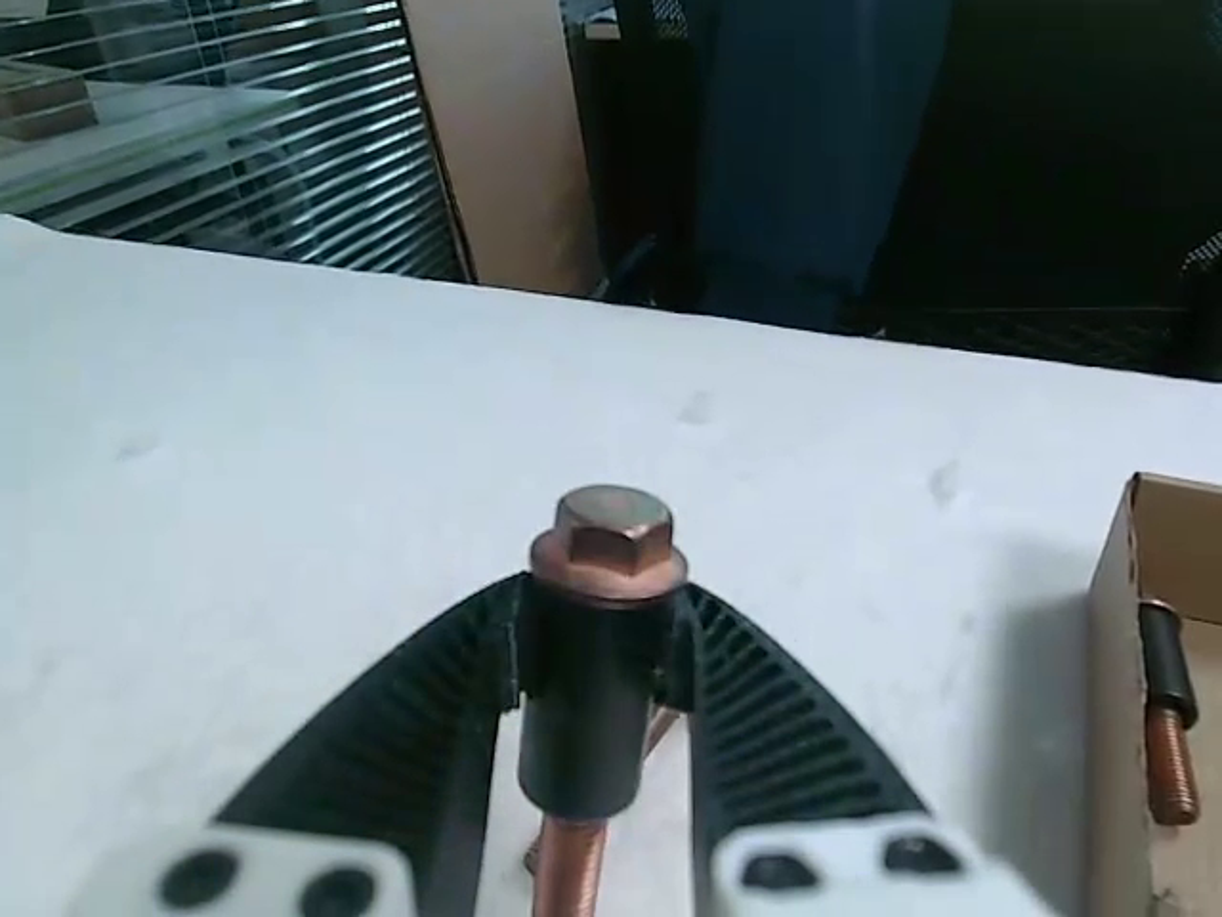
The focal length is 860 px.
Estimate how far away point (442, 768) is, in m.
0.090
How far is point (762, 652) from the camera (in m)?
0.112
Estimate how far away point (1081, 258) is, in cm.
70.4
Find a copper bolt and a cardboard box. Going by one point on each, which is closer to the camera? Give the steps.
Copper bolt: at (1169, 763), depth ≈ 23.6 cm
Cardboard box: at (1173, 530), depth ≈ 28.3 cm
Compare the depths: 23.6 < 28.3
Closer to the camera: copper bolt
